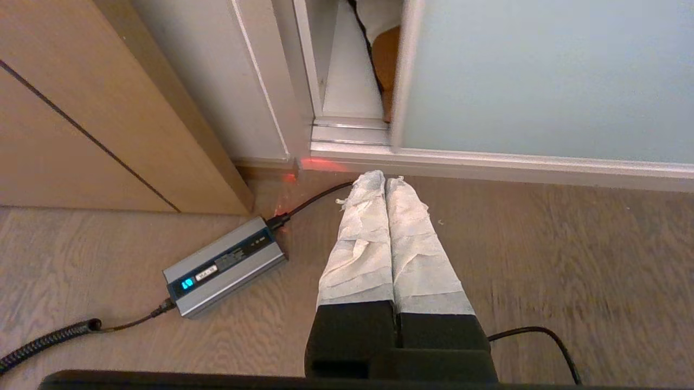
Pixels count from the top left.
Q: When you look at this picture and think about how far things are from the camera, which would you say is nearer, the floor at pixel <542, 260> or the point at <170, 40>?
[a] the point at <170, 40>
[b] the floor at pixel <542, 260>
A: [a] the point at <170, 40>
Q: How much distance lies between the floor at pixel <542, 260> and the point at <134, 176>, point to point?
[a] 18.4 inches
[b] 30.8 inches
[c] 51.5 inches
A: [b] 30.8 inches
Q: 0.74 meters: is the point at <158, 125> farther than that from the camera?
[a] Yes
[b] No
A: [b] No
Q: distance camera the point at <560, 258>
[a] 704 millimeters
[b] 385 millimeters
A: [a] 704 millimeters
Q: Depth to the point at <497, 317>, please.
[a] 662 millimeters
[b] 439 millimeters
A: [a] 662 millimeters
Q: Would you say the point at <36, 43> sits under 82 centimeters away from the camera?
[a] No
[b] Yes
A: [b] Yes
